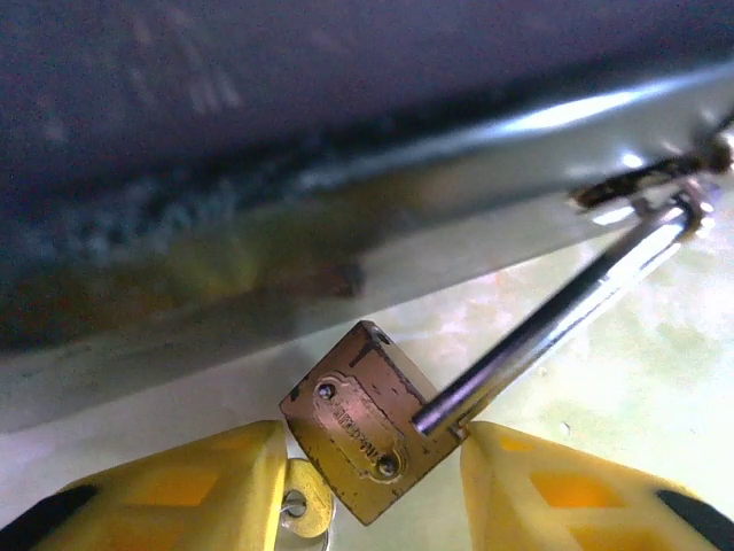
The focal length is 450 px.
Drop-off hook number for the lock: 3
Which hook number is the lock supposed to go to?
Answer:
The lock should go to hook number 3.
Would you say the padlock at [364, 423] is less than 1 inch from the gripper's fingertips? Write 1 for yes and 0 for no.
Answer:
1
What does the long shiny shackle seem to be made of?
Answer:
It seems to be made of shiny metal.
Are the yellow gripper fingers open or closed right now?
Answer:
The gripper is open, with a gap between its yellow fingers.
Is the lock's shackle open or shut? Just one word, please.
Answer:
Open
